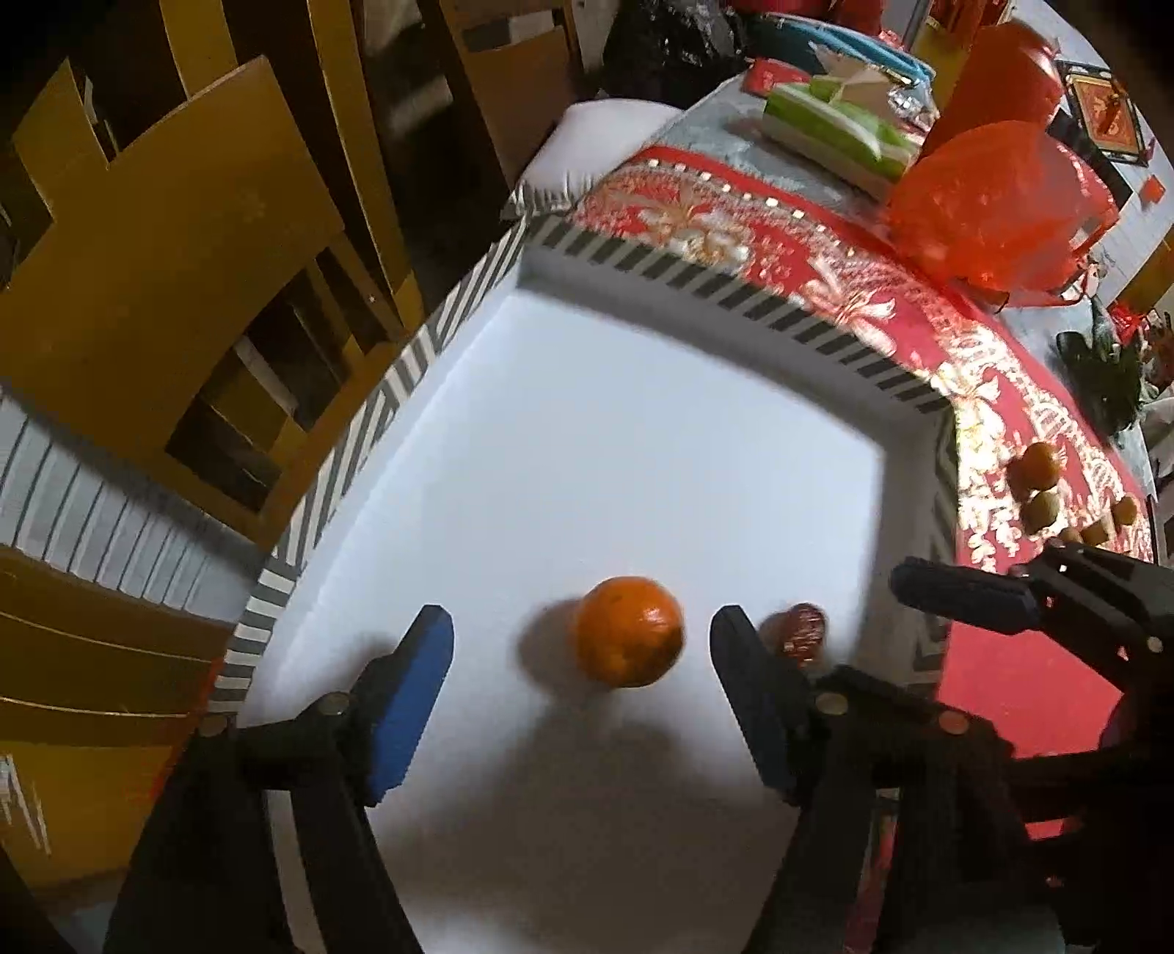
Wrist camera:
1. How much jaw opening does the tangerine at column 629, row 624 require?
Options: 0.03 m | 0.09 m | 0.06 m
0.03 m
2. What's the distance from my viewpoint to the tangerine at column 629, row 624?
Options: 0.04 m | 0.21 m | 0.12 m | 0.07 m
0.12 m
